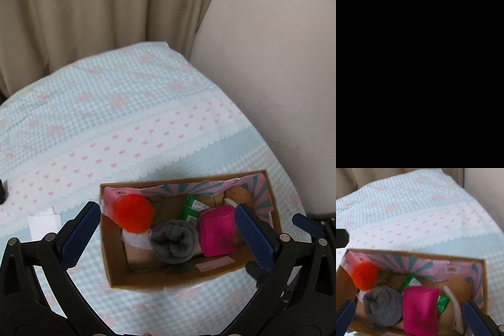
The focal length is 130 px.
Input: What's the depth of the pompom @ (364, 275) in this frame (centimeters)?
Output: 27.0 centimeters
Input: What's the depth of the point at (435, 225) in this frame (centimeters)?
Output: 41.1 centimeters
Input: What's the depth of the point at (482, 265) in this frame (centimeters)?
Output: 20.9 centimeters
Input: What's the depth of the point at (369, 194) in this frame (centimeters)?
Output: 56.5 centimeters
